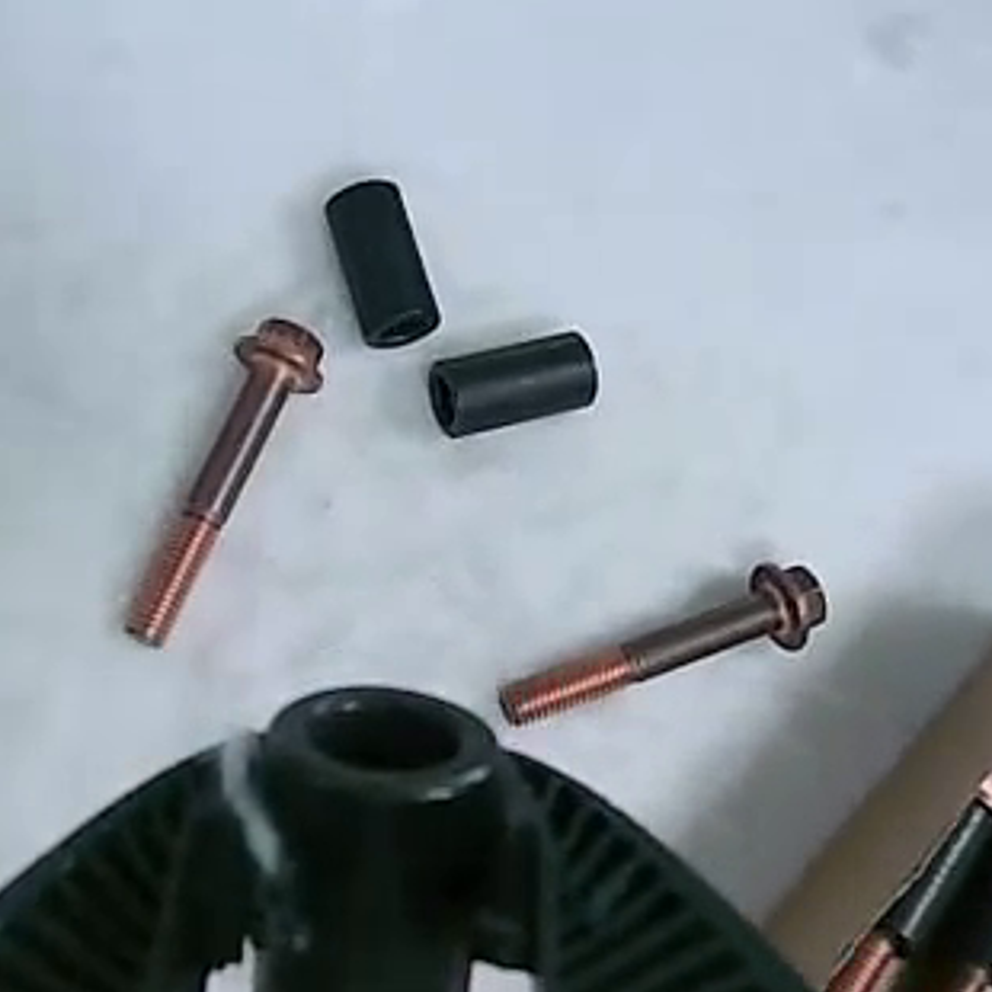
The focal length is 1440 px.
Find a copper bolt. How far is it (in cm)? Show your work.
Position in the image: (283, 356)
Edge pixels: (169, 635), (294, 324)
Apparent span = √((294 − 169)² + (635 − 324)²) = 335 px
Actual span ≈ 7.1 cm
Distance = focal length × actual span / apparent span = 1440 × 7.1 / 335 = 30.5 cm
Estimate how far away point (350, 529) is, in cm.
31.3
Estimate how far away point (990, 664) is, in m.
0.324
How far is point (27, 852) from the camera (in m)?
0.282
